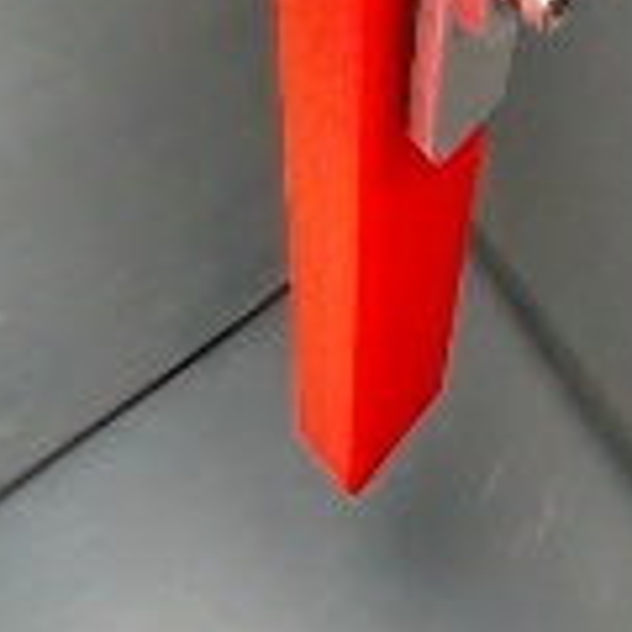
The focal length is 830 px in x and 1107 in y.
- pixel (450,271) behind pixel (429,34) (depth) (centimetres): 6.4
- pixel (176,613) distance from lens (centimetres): 33.5
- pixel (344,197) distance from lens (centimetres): 16.3
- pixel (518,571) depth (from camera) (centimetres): 33.3
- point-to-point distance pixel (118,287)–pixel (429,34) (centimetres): 24.5
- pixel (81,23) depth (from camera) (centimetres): 33.4
